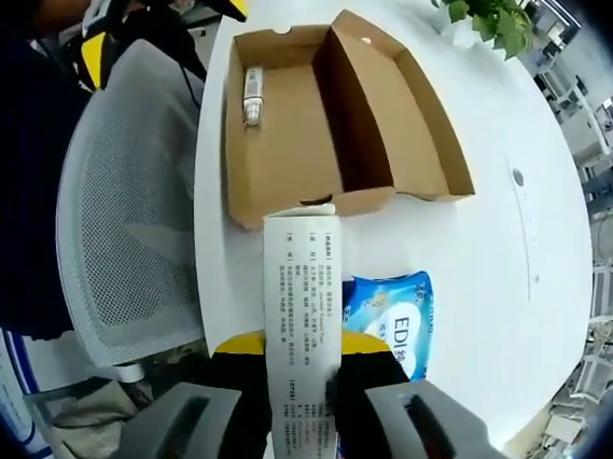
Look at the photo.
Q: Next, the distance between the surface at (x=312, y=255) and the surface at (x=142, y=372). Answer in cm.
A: Approximately 72 cm
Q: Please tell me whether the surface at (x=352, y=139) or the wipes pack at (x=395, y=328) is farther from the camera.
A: The surface at (x=352, y=139)
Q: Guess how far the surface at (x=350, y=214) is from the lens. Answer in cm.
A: Approximately 27 cm
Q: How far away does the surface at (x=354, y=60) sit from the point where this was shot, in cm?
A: Approximately 24 cm
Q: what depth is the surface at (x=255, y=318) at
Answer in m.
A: Approximately 0.26 m
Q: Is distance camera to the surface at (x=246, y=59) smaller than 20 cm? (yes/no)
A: No
